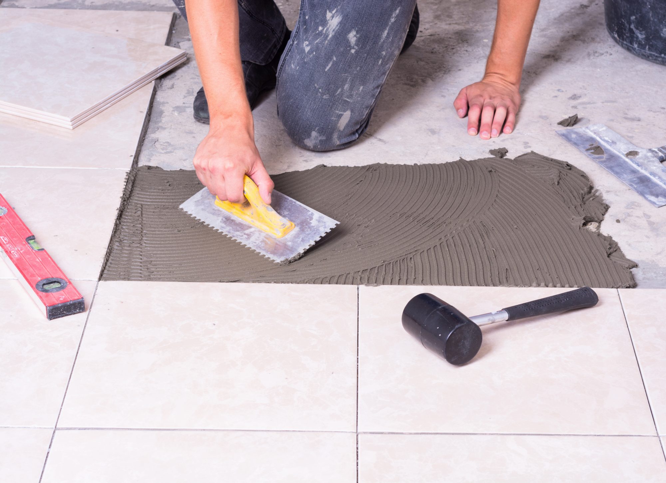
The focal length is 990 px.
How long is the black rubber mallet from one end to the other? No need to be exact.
1 foot
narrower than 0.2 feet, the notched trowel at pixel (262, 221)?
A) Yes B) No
B
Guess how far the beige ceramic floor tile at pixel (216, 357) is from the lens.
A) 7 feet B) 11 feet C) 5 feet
C
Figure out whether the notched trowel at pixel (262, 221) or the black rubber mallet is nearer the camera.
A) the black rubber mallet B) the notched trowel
A
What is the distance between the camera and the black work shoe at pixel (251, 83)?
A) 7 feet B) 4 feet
A
